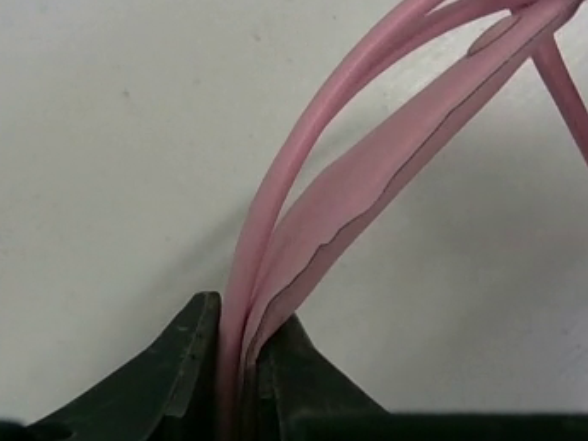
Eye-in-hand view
distance camera the spot at x=384, y=361
I need it in mm. Use a full sentence.
The distance between the lens and the spot at x=384, y=361 is 315 millimeters.

So how far away from us is the spot at x=426, y=138 in this picture? I need it in mm. Use a full sentence.
Relative to the camera, the spot at x=426, y=138 sits at a depth of 122 millimeters.

dist the spot at x=384, y=361 to the spot at x=368, y=355? I need it in mm. Use a full sentence.
The segment joining the spot at x=384, y=361 and the spot at x=368, y=355 has a length of 8 millimeters.

How far back from the lens is the spot at x=541, y=96? I need it in mm. Use a full sentence.
The distance between the camera and the spot at x=541, y=96 comes out to 310 millimeters.

Checking: how far is the spot at x=507, y=242 from the spot at x=541, y=96? I need it in mm. Use a full sentence.
The segment joining the spot at x=507, y=242 and the spot at x=541, y=96 has a length of 69 millimeters.

The spot at x=547, y=145 is how far from the spot at x=174, y=137? I need it in mm. Use a full sentence.
The spot at x=174, y=137 and the spot at x=547, y=145 are 173 millimeters apart.

Guess how far the spot at x=174, y=137 is from the lens. I need it in mm. Use a full sentence.
The range from the camera to the spot at x=174, y=137 is 315 millimeters.

Tell me how far into the scene the spot at x=368, y=355 sits, measured from the camera. I need it in mm. Use a full sentence.
The image puts the spot at x=368, y=355 at a depth of 315 millimeters.

